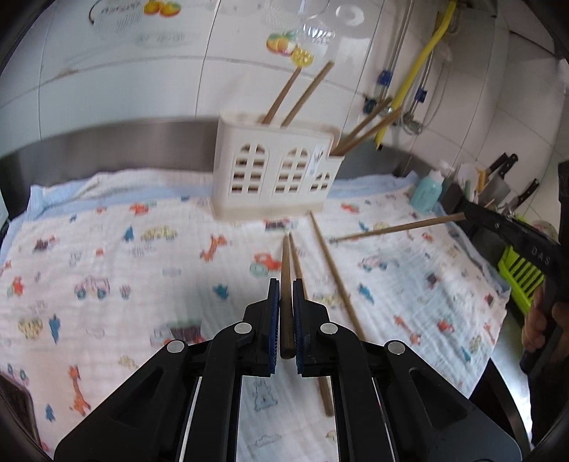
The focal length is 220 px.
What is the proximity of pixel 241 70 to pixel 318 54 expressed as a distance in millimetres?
155

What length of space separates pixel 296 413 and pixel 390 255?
0.283 m

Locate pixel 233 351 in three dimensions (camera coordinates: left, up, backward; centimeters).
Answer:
(1.7, -4.0, -6.2)

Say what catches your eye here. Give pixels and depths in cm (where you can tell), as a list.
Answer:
- brown chopstick [285, 256]
- green rack [523, 277]
- white utensil holder [277, 171]: 28.3 cm

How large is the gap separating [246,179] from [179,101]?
0.200m

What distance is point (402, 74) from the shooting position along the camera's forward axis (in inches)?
15.99

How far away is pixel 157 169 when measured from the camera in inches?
12.56

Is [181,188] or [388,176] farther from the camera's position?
[388,176]

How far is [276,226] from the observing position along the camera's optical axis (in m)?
0.322

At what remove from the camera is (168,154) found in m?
0.317

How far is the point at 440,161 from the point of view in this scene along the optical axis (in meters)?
0.459

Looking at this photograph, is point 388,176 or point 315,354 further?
point 388,176

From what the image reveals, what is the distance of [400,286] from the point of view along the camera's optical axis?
11.30 inches

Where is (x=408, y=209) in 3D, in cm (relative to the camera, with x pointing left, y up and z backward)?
(-31.8, 5.3, -50.8)

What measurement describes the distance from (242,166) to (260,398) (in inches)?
9.87

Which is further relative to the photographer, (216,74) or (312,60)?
(312,60)

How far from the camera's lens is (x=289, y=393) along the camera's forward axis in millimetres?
151

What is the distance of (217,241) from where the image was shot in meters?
0.270
